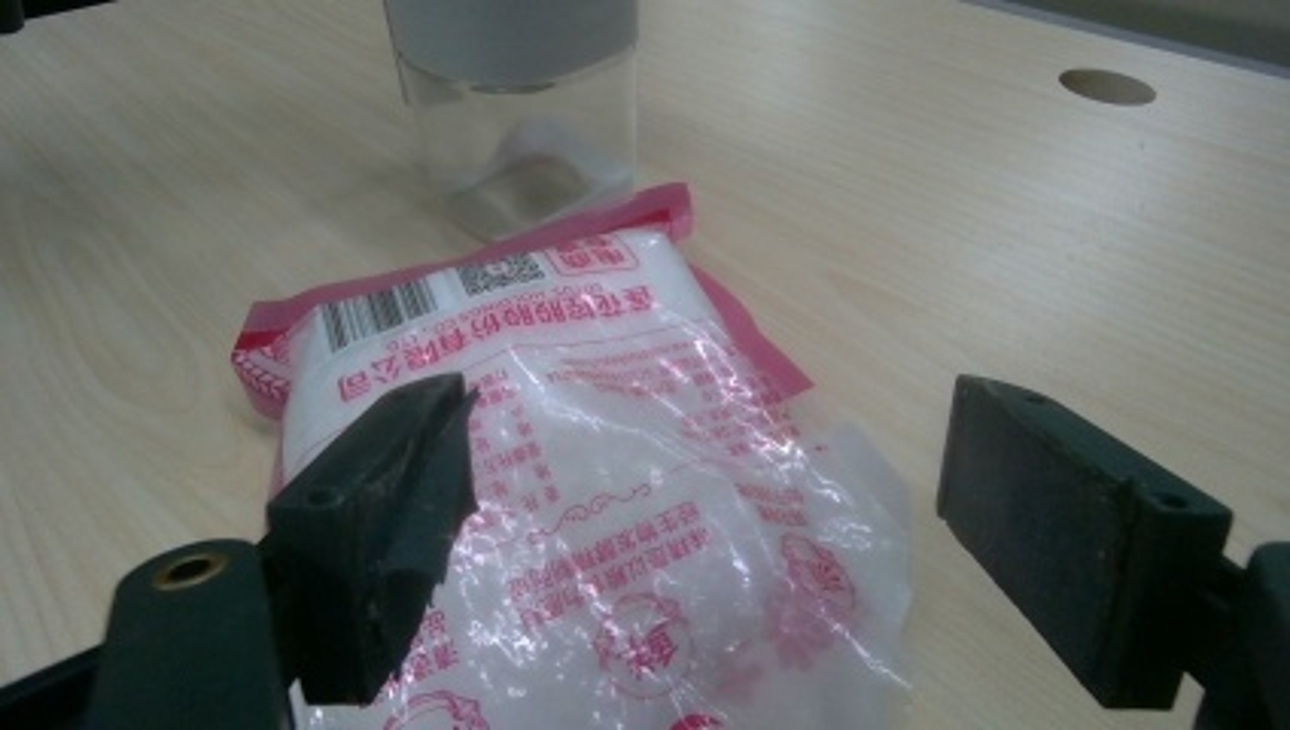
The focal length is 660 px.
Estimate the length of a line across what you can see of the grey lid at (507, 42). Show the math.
Physical size: about 8.0 cm
Edges: (393, 42), (631, 42)
Size in pixels = 631 - 393 = 238 px
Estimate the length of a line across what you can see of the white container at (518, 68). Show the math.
Physical size: about 7.9 cm
Edges: (418, 120), (634, 120)
Size in pixels = 634 - 418 = 216 px
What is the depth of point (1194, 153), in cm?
31.1
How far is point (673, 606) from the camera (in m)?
0.14
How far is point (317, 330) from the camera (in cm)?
17.6
